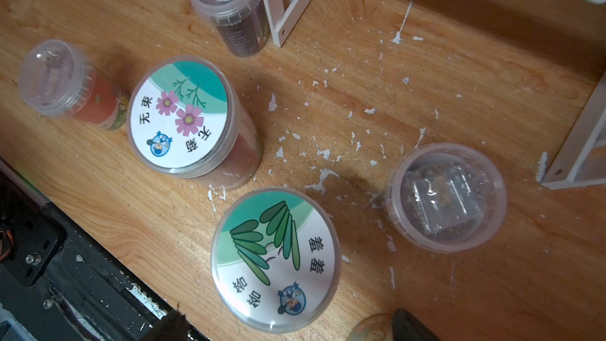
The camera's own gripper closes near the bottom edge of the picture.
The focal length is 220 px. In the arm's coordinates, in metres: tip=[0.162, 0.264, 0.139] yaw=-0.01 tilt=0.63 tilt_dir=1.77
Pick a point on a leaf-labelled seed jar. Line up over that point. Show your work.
Leaf-labelled seed jar: at (274, 259)
Going straight down, the gripper lands at: (298, 296)
Gap right in the image ≈ -0.015 m
Gap up in the image ≈ 0.020 m
Image right, in the arm's axes = (cos(yaw), sin(yaw)) = (cos(-0.01), sin(-0.01)) = (1.000, -0.010)
Image up, in the arm's axes = (-sin(yaw), cos(yaw)) = (0.010, 1.000)
Move = gap right × image right + gap up × image up = -0.015 × (1.000, -0.010) + 0.020 × (0.010, 1.000) = (-0.015, 0.020) m
New position = tip + move = (0.162, 0.264) + (-0.015, 0.020) = (0.147, 0.284) m
Distance to move = √((-0.015)² + 0.020²) = 0.025 m
Already lined up (within 0.02 m)? 0.025 ≥ 0.02, so no
